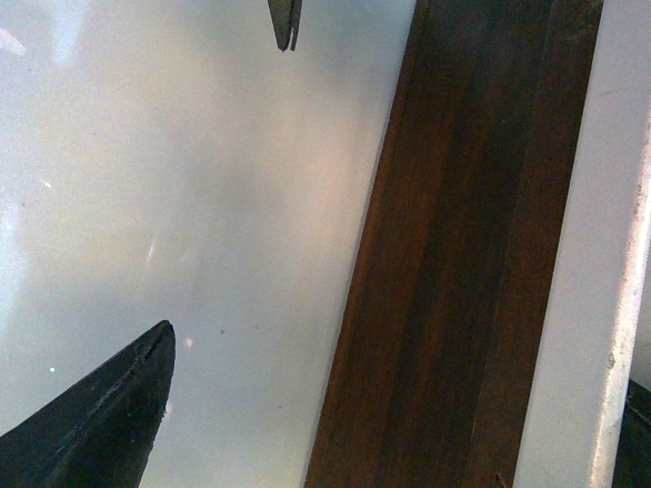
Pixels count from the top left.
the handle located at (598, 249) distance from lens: 8.1 cm.
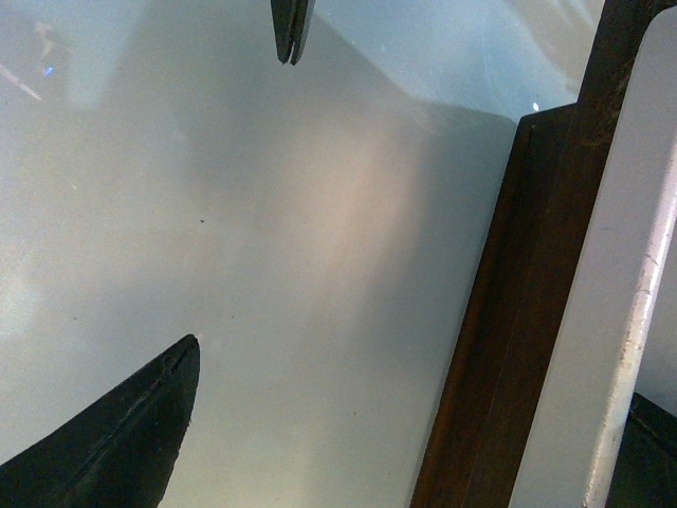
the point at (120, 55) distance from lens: 17.2 cm.
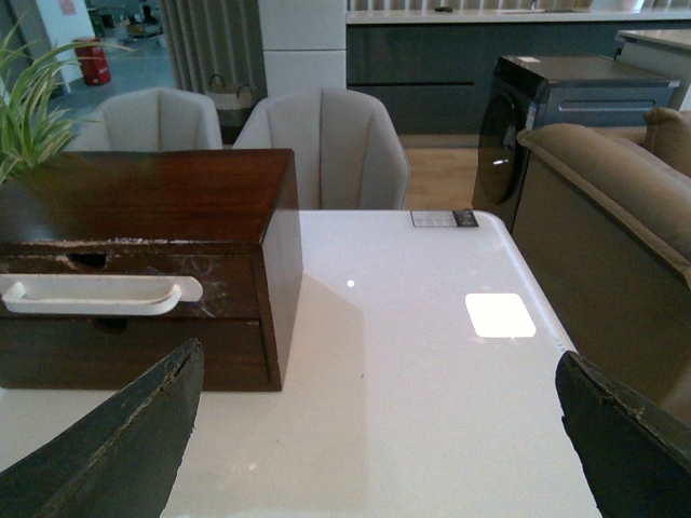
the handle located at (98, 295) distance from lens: 42.8 cm.
